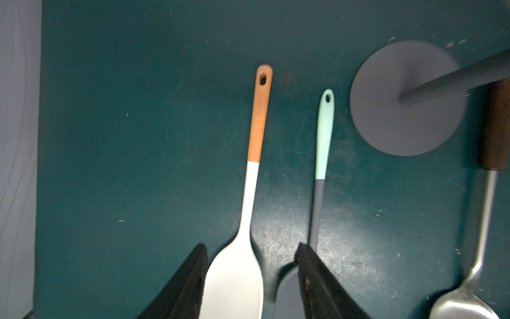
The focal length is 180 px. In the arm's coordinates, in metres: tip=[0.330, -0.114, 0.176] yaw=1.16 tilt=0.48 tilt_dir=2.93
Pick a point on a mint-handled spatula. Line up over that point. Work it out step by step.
Mint-handled spatula: at (289, 293)
Going straight down, the gripper lands at: (263, 190)
Offset right in the picture ≈ 0.038 m
Offset up in the picture ≈ -0.136 m
Picture right, in the arm's axes = (cos(yaw), sin(yaw)) = (cos(1.16), sin(1.16)) = (0.399, 0.917)
Picture up, in the arm's axes = (-sin(yaw), cos(yaw)) = (-0.917, 0.399)
Move = offset right × picture right + offset up × picture up = 0.038 × (0.399, 0.917) + (-0.136) × (-0.917, 0.399) = (0.140, -0.019) m
New position = tip + move = (0.330, -0.114) + (0.140, -0.019) = (0.470, -0.133) m
Distance to move = √(0.140² + (-0.019)²) = 0.141 m
Lined up to begin with (within 0.02 m)? 0.141 ≥ 0.02, so no
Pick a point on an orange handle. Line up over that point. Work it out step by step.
Orange handle: at (264, 72)
Going straight down, the gripper lands at: (263, 190)
Offset right in the picture ≈ 0.002 m
Offset up in the picture ≈ 0.150 m
Picture right, in the arm's axes = (cos(yaw), sin(yaw)) = (cos(1.16), sin(1.16)) = (0.399, 0.917)
Picture up, in the arm's axes = (-sin(yaw), cos(yaw)) = (-0.917, 0.399)
Move = offset right × picture right + offset up × picture up = 0.002 × (0.399, 0.917) + 0.150 × (-0.917, 0.399) = (-0.137, 0.062) m
New position = tip + move = (0.330, -0.114) + (-0.137, 0.062) = (0.193, -0.052) m
Distance to move = √((-0.137)² + 0.062²) = 0.150 m
Lined up to begin with (within 0.02 m)? 0.150 ≥ 0.02, so no
